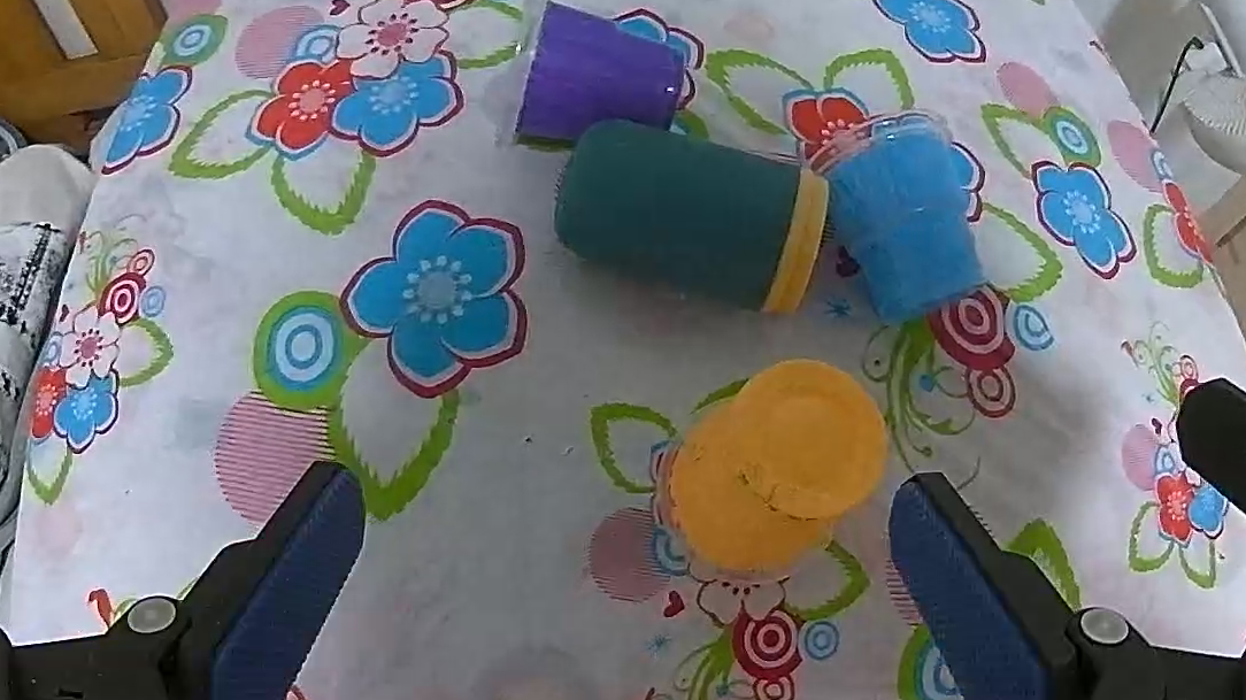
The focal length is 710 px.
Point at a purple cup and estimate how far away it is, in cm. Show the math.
Pixel: (592, 71)
Opposite edges: (530, 69), (678, 100)
Span in pixels = √((678 - 530)² + (100 - 69)²) = 151 px
True span ≈ 7.1 cm
Distance from the camera = focal length · true span / span in pixels = 710 · 7.1 / 151 = 33.4 cm
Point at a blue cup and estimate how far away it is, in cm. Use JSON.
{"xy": [899, 201], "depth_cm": 28.9}
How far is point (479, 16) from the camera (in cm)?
40.8
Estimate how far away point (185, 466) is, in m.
0.263
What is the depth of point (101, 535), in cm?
24.0
